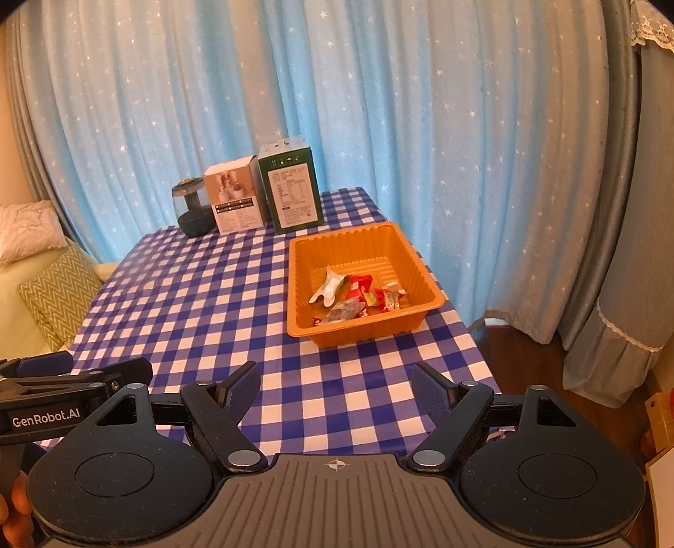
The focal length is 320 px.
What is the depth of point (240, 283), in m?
0.636
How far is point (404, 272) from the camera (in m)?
0.541
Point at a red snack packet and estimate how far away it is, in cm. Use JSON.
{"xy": [359, 284], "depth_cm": 52.1}
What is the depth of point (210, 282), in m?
0.653
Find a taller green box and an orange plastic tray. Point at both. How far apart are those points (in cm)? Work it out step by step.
Taller green box: pixel (286, 160), depth: about 67.7 cm
Orange plastic tray: pixel (378, 250), depth: about 62.6 cm
Offset in the image plane: about 29.4 cm
Depth offset = 67.7 - 62.6 = 5.1 cm
Total distance = sqrt(offset in the image plane^2 + depth offset^2) = sqrt(29.4^2 + 5.1^2) = 29.8 cm
